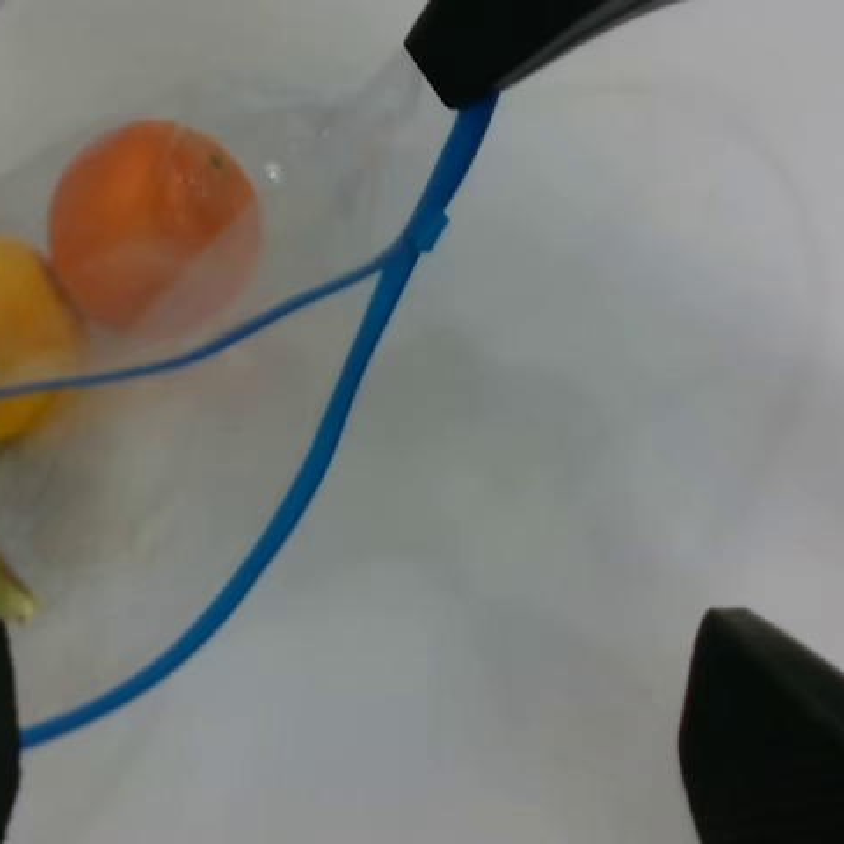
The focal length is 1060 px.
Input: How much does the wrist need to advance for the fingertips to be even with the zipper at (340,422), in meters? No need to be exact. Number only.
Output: 0.27
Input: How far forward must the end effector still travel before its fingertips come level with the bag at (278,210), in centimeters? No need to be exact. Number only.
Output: 36
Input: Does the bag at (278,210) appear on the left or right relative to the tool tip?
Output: left
